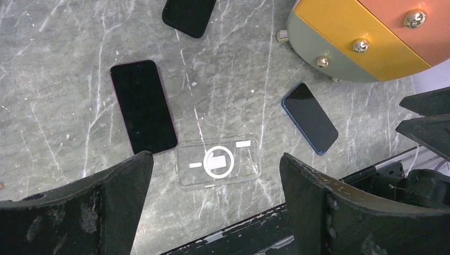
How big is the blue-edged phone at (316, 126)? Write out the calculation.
Real size ~ 14.8 cm
Endpoints: (291, 91), (330, 147)
Size in pixels = sqrt((330 - 291)**2 + (147 - 91)**2) = 68 px
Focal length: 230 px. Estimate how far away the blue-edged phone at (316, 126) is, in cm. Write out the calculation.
Depth = focal length * real size / size in pixels = 230 * 14.8 / 68 = 50.1 cm
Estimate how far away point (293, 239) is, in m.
0.44
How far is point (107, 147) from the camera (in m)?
0.34
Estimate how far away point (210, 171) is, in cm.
39.6
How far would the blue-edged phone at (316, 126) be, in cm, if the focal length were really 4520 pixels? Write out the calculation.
Depth = focal length * real size / size in pixels = 4520 * 14.8 / 68 = 983.8 cm
